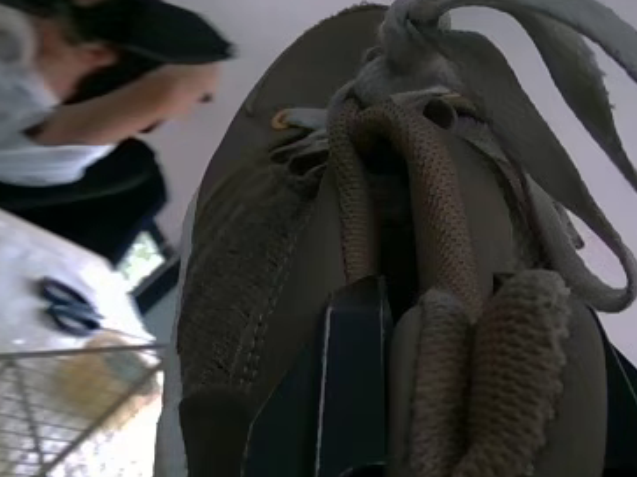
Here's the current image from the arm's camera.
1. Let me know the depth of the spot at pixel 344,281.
roughly 9.4 cm
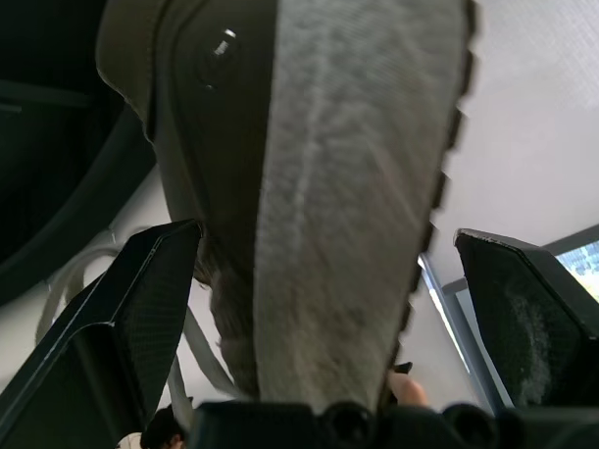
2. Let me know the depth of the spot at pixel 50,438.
roughly 5.8 cm
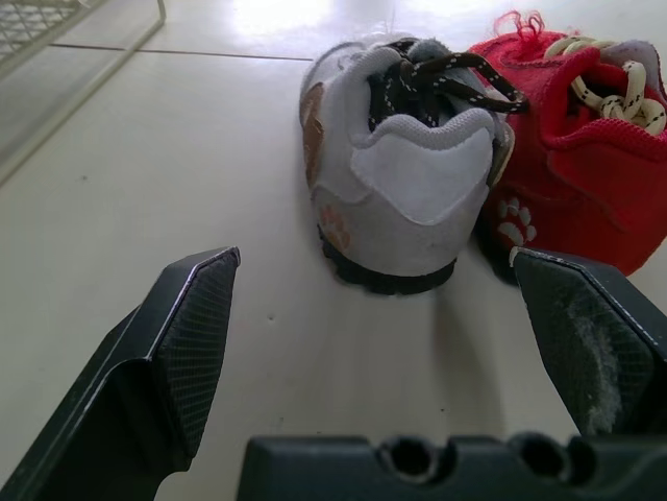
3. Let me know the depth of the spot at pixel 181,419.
roughly 6.6 cm
